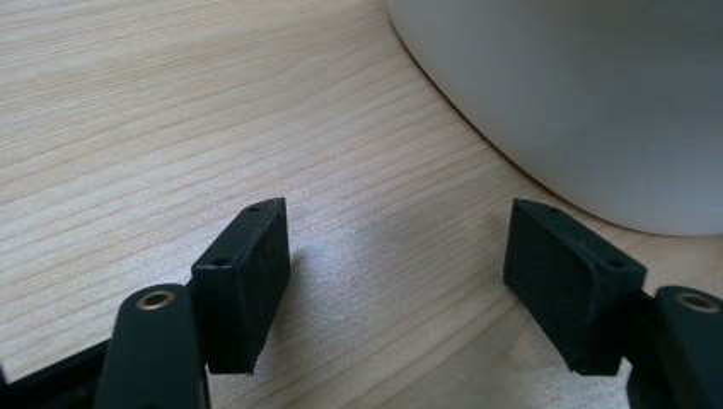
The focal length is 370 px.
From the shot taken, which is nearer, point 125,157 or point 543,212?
point 543,212

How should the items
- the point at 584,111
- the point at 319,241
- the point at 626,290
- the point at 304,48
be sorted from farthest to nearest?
1. the point at 304,48
2. the point at 319,241
3. the point at 584,111
4. the point at 626,290

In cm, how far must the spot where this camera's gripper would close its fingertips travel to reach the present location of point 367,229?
0.8

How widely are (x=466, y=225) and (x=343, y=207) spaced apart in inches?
1.52

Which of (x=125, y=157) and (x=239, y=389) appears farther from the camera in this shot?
(x=125, y=157)

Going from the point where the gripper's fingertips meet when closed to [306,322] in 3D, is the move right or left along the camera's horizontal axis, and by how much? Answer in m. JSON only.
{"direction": "left", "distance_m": 0.025}

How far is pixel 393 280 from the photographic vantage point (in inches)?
4.16

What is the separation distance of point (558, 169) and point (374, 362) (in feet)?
0.251

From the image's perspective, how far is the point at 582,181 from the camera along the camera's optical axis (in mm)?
106

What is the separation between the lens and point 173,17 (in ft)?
0.542

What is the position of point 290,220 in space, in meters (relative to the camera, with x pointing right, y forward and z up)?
(-0.022, 0.115, -0.005)

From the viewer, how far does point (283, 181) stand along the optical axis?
12.2 cm

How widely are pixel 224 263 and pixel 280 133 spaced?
0.075 meters

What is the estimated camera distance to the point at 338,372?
93 millimetres

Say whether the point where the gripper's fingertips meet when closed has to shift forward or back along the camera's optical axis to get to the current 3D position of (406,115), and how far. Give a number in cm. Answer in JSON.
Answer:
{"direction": "forward", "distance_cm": 2.4}

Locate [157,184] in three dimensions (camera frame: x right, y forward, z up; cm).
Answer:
(-6.7, 12.1, 0.7)

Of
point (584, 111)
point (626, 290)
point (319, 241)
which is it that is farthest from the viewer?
point (319, 241)

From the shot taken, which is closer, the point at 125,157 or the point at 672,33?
the point at 672,33

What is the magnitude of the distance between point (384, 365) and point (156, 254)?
73 mm

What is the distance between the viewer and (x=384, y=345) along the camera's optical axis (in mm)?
97

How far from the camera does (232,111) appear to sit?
0.137 metres

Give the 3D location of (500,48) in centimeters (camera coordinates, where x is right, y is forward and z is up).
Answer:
(3.9, 10.3, 4.4)

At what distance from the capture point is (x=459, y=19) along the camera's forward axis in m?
0.113

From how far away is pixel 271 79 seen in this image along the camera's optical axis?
5.75 inches

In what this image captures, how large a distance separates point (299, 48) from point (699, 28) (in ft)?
0.425

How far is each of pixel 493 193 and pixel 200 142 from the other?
0.102 meters

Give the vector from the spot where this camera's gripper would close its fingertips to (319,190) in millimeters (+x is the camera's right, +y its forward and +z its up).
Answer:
(-23, 7, 12)
